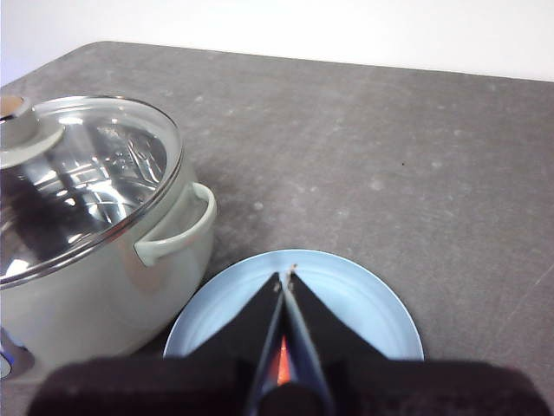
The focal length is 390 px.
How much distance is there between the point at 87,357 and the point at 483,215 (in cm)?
39.8

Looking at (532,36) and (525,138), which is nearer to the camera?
(525,138)

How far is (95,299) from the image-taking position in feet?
0.877

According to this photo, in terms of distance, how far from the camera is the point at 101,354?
11.56 inches

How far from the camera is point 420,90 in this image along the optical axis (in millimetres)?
637

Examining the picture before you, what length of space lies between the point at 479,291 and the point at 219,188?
31.2 centimetres

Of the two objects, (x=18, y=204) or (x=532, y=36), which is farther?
(x=532, y=36)

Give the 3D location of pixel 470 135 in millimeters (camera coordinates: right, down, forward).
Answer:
(265, -99, 532)

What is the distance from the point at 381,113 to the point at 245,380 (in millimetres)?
583

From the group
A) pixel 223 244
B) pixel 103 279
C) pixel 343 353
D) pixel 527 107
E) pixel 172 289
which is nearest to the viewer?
pixel 343 353

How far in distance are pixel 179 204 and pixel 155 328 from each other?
0.341 feet

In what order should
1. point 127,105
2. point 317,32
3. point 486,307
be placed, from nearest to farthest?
point 486,307
point 127,105
point 317,32

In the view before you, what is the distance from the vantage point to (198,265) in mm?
341

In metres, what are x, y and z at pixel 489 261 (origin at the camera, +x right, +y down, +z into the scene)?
(0.206, 0.052, 0.378)

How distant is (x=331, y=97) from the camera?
648 millimetres

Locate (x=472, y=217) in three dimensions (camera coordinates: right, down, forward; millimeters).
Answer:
(212, 10, 421)

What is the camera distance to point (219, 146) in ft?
1.872

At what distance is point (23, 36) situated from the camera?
1.035 meters

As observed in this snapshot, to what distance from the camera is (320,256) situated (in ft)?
1.227

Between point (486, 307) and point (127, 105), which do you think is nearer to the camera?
point (486, 307)

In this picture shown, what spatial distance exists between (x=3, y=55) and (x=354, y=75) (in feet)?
3.344

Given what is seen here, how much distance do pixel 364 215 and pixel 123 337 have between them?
27.2cm

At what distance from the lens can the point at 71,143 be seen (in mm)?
407
